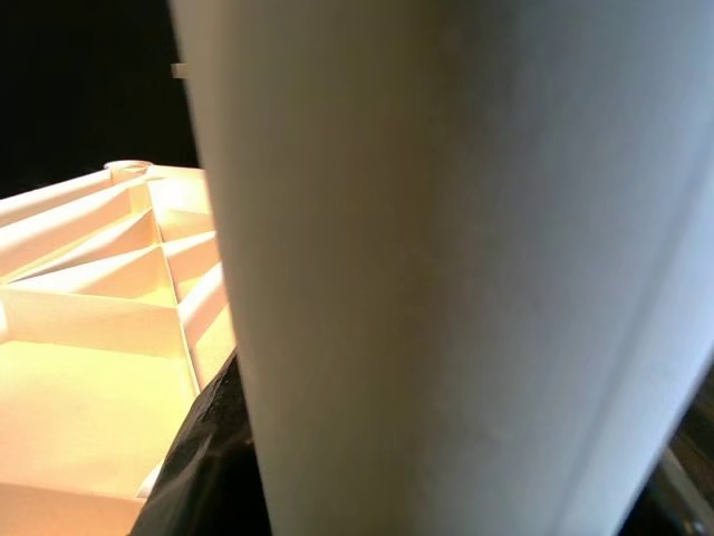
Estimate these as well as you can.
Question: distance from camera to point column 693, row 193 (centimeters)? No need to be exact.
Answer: 5 centimeters

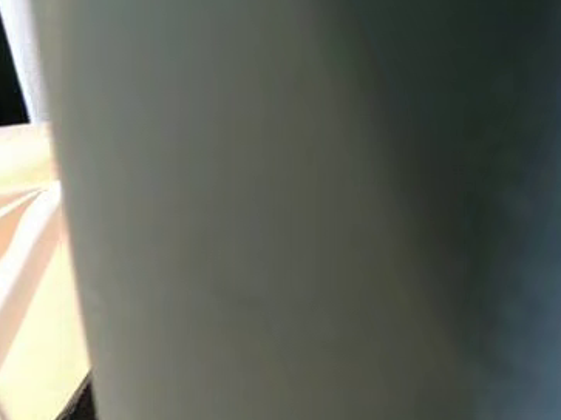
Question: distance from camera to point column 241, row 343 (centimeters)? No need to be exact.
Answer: 4 centimeters

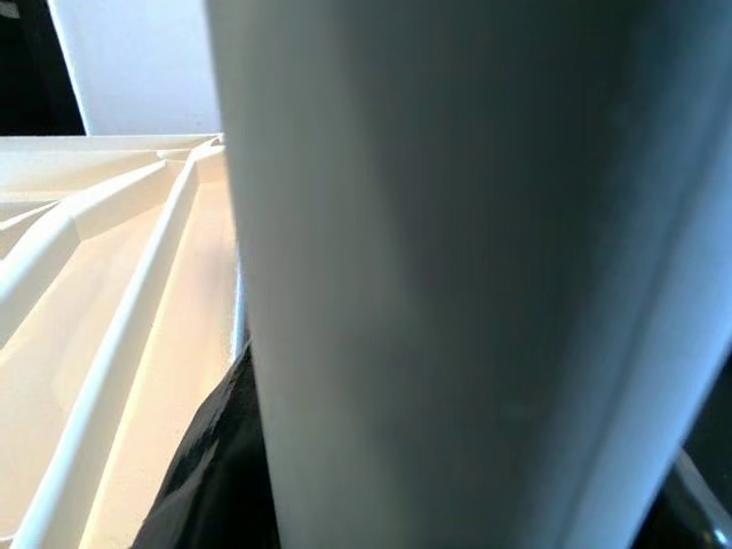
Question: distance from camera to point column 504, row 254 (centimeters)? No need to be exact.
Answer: 4 centimeters

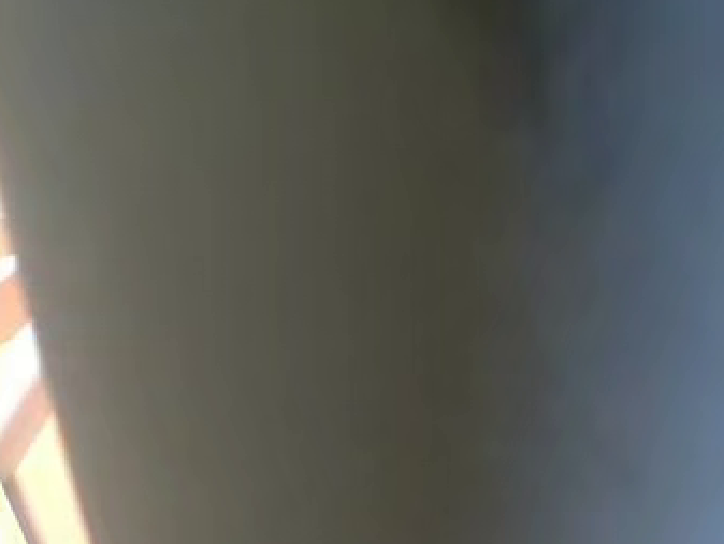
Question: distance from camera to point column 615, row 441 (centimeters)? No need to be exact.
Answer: 5 centimeters

